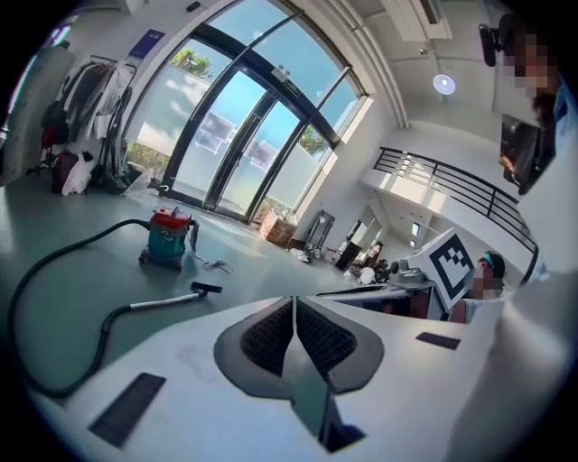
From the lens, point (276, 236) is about 2.64 m away.
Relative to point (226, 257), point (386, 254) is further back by 4.74 m.
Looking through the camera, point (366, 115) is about 2.40 m away.
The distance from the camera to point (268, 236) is 2.54 m.
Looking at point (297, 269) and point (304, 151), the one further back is point (304, 151).
